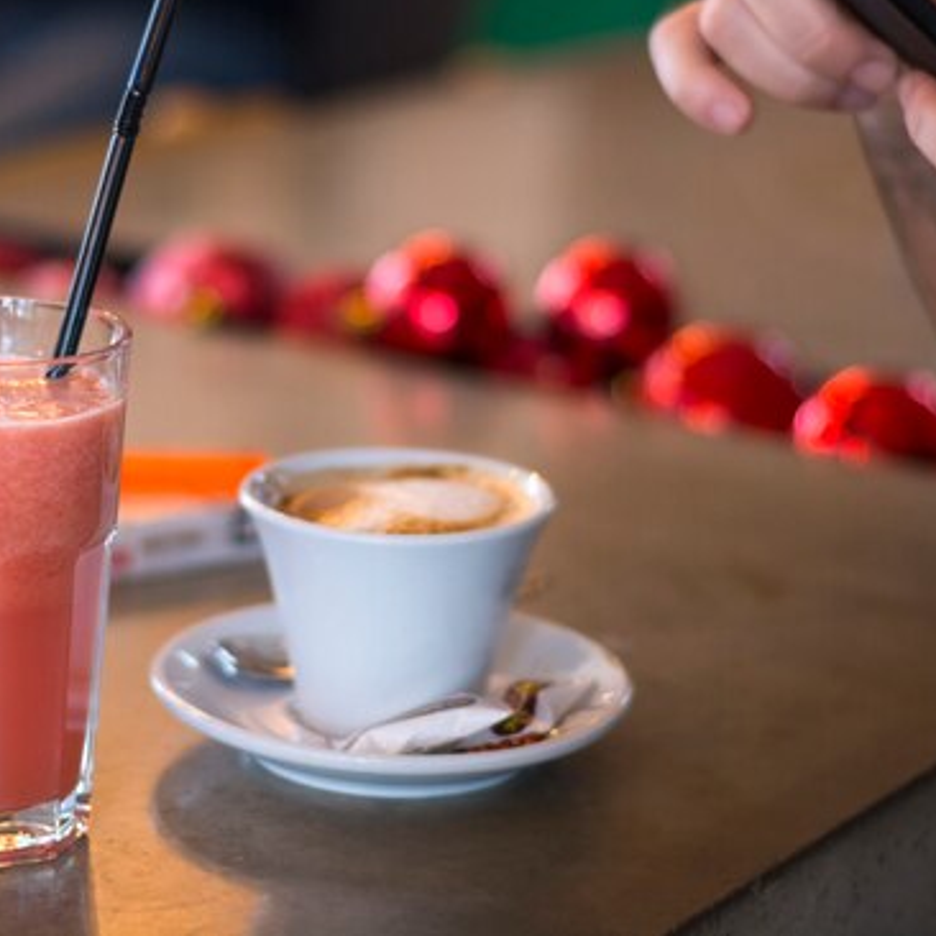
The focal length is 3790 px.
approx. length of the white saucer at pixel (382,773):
13.6 centimeters
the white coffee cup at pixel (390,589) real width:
8.6 centimeters
